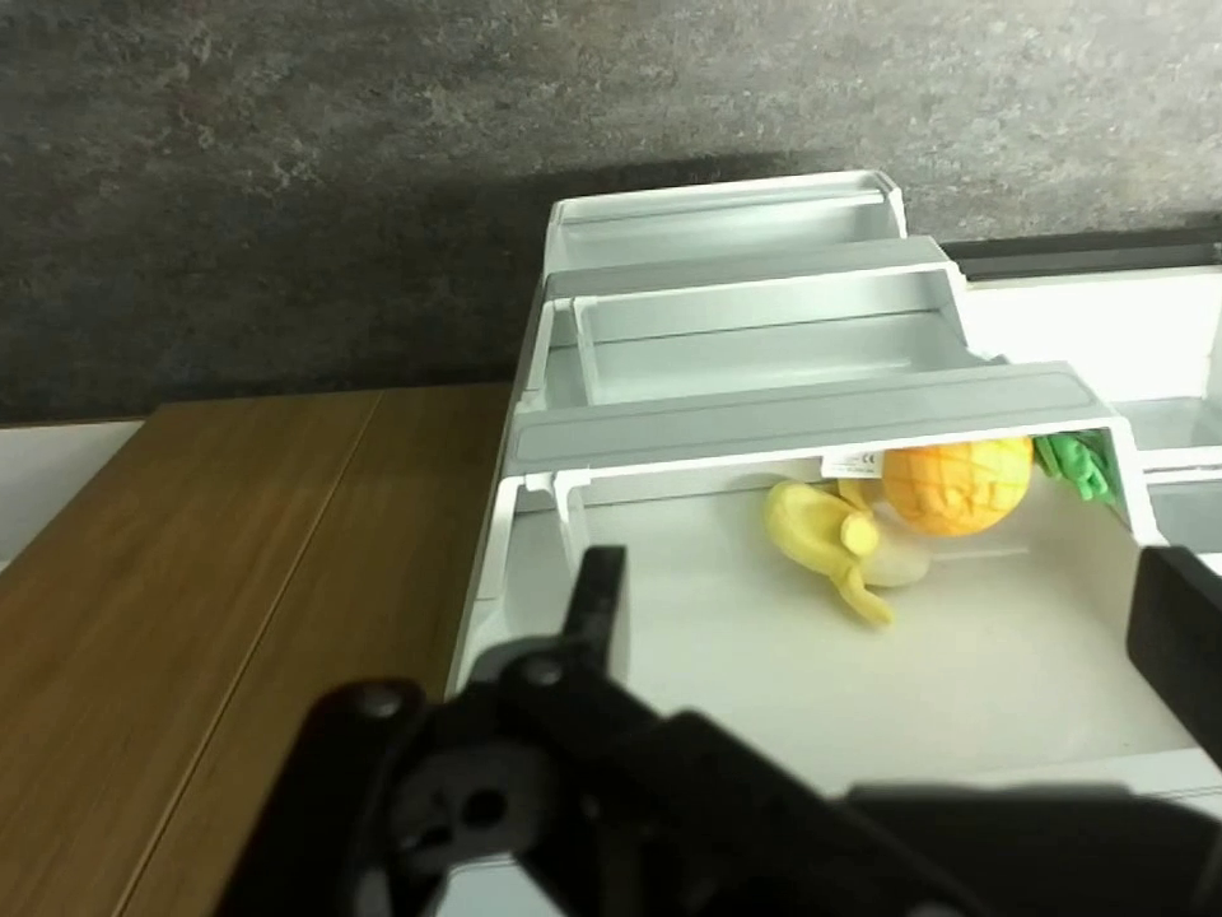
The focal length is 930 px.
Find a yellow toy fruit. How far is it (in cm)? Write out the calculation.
Position in the image: (954, 485)
Opposite edges: (885, 496), (1028, 482)
Apparent size = √((1028 − 885)² + (496 − 482)²) = 144 px
Physical size ≈ 9.2 cm
Depth = focal length × physical size / apparent size = 930 × 9.2 / 144 = 59.4 cm
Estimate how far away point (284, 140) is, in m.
1.431
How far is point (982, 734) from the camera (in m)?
0.589
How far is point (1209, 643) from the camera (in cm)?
13.6
